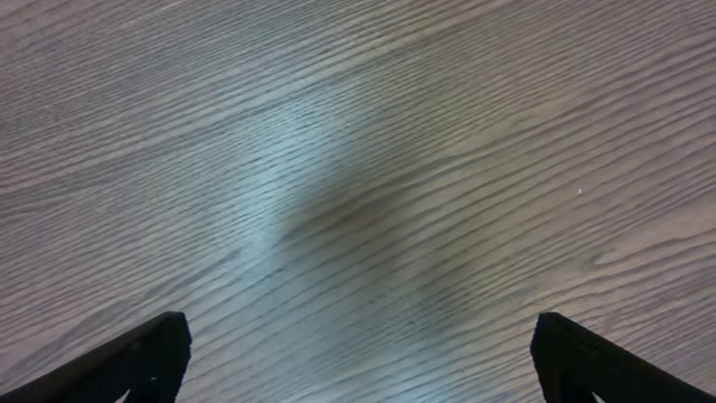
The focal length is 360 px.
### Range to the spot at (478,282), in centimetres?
27 centimetres

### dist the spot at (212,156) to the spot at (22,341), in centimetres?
19 centimetres

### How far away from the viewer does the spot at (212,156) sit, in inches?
10 inches

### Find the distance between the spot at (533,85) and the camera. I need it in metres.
0.26 metres

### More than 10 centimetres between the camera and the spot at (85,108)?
yes

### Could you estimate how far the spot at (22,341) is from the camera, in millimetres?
252 millimetres

